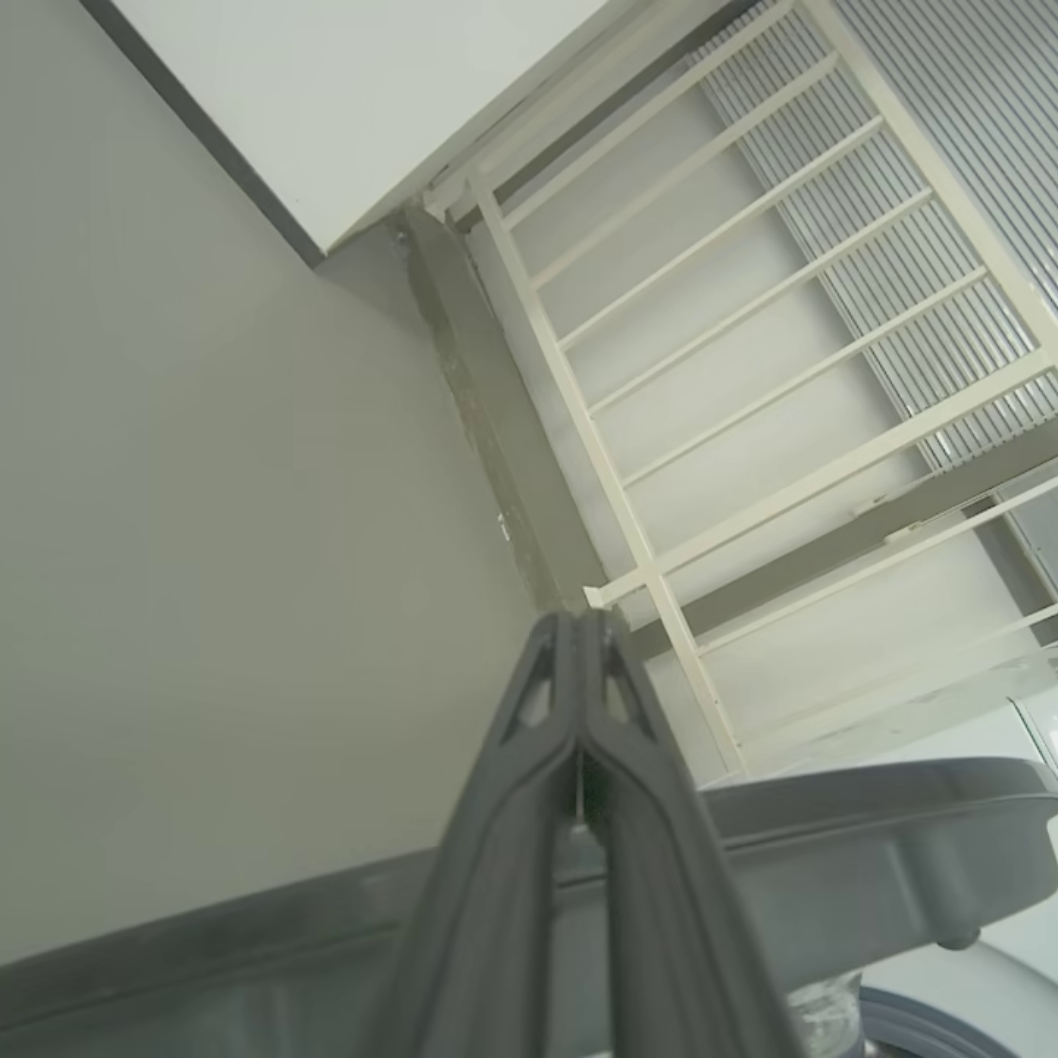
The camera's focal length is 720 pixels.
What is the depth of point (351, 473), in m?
1.197
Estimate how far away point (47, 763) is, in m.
0.617
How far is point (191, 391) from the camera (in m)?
0.978
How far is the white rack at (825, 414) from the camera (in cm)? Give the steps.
Physical size ~ 79.7 cm
Edges: (627, 541), (1030, 285)
Apparent size = sqrt((1030 - 627)**2 + (541 - 285)**2) = 477 px
Distance = focal length * physical size / apparent size = 720 * 79.7 / 477 = 120.3 cm
